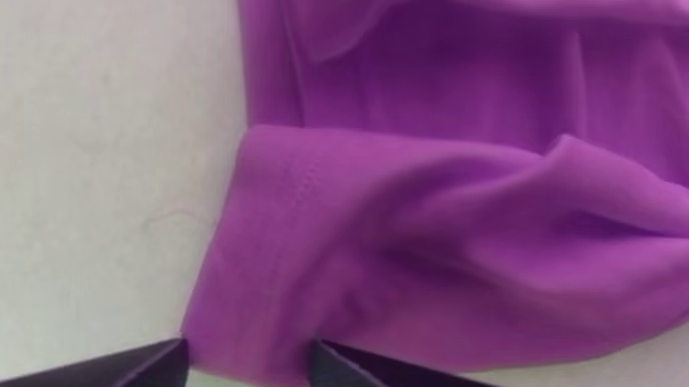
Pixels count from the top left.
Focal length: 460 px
The depth of the surface at (382,228) is 10.9 cm.
Measured in 3D, the distance from the surface at (373,294) to the shirt near (492,243) is 3.3 cm.
From where the picture was taken, the surface at (373,294) is about 11.6 cm away.
The depth of the shirt near (492,243) is 11.3 cm.
The estimated depth of the surface at (265,336) from the camera is 10.5 cm.
